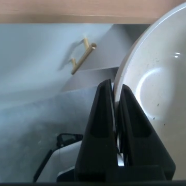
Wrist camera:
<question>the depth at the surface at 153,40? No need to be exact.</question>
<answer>14 cm</answer>
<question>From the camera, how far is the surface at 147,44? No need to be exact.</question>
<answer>14 cm</answer>
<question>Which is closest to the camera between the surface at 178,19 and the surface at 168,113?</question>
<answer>The surface at 178,19</answer>
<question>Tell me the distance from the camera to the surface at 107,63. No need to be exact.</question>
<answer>60 cm</answer>
